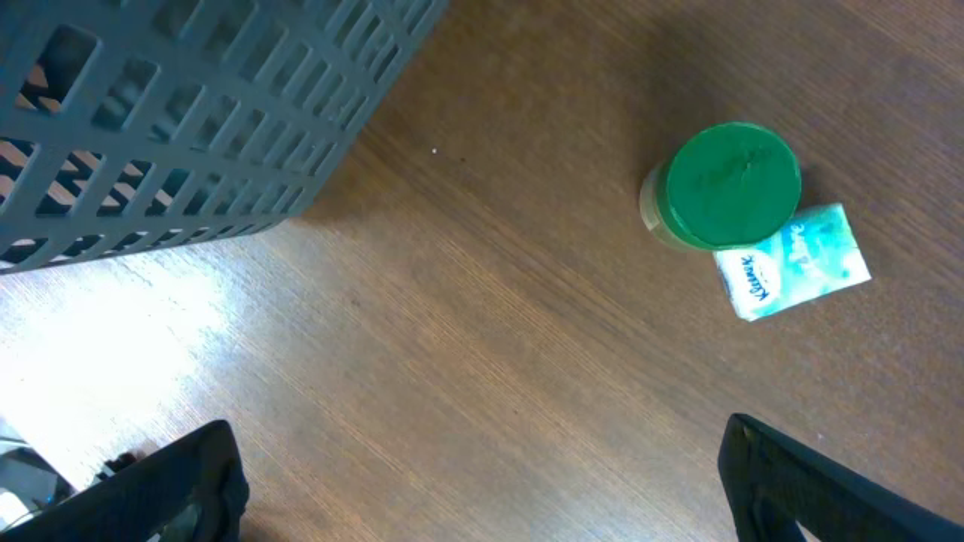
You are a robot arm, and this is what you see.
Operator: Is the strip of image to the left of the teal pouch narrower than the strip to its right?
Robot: no
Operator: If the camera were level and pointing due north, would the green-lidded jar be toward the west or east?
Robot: east
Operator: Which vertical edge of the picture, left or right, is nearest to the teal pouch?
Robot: right
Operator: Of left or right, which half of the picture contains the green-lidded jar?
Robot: right
